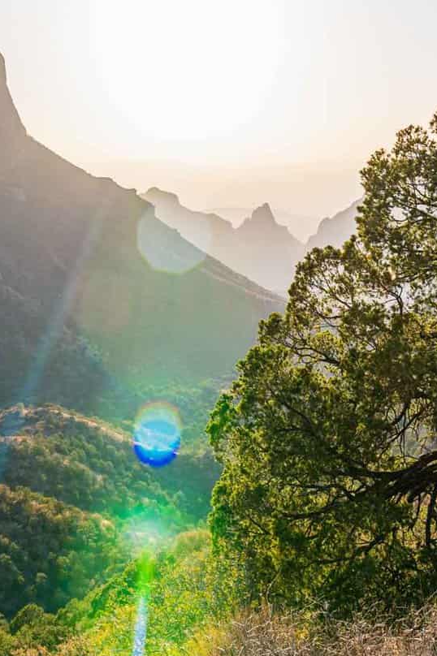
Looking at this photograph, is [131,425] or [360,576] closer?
[360,576]

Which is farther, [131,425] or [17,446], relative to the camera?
[131,425]

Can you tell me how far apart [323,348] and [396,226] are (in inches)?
77.5

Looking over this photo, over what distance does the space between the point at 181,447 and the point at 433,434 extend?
57109mm

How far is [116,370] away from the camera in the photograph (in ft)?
257

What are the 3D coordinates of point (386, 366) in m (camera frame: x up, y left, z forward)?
(-0.47, -2.09, 9.02)

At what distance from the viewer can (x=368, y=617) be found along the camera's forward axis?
8131 mm

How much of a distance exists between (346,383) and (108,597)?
25476 mm

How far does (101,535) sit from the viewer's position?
4536 centimetres

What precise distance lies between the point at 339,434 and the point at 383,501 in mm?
1070

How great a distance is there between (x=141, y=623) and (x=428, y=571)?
41.0 feet

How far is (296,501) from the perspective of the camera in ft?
32.9

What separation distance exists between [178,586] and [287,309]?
14.4m

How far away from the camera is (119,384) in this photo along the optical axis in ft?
247

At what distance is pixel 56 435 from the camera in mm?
53134

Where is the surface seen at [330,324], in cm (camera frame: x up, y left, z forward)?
(7, -155, 996)

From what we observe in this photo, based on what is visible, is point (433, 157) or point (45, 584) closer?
point (433, 157)

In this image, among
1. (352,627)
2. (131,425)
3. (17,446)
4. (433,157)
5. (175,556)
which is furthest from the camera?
(131,425)

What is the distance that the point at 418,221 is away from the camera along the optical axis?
945cm

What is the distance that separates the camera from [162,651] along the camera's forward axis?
1297cm

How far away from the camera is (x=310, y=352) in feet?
33.5

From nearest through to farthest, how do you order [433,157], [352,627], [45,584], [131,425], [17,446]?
[352,627]
[433,157]
[45,584]
[17,446]
[131,425]

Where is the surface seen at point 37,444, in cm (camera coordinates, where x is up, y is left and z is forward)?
(-836, 1311, 5047)
